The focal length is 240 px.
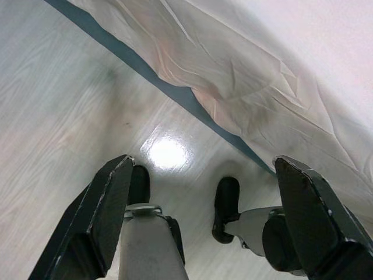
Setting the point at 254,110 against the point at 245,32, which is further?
the point at 254,110

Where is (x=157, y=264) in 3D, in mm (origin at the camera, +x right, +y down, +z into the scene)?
(-29, 124, 231)

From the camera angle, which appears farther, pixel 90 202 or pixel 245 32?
pixel 245 32

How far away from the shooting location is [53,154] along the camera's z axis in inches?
24.43

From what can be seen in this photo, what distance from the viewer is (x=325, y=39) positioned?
242mm

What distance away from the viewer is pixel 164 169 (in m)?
0.665

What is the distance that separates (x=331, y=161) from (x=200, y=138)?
0.406 m

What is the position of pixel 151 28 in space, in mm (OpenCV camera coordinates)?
(-53, -160, 345)

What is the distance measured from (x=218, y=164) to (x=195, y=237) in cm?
21.6

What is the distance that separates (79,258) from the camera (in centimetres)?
6.7

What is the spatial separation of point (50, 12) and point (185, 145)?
20.46 inches

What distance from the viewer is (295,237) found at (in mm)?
89

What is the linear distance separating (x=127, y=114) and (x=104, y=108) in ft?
0.209

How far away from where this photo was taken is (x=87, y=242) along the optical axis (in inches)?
2.63

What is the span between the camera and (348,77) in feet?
0.800

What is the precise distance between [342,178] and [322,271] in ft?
0.964

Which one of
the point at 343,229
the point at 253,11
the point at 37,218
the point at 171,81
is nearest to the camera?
the point at 343,229

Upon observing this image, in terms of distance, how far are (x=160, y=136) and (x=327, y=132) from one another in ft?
1.519

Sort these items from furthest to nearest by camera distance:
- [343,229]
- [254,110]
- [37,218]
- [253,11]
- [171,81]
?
[37,218], [171,81], [254,110], [253,11], [343,229]

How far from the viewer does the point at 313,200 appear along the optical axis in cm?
7.9

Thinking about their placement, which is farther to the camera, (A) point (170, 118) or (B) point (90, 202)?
(A) point (170, 118)

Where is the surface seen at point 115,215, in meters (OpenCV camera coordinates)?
(-0.026, 0.028, 0.085)

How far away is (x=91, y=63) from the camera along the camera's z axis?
25.49 inches
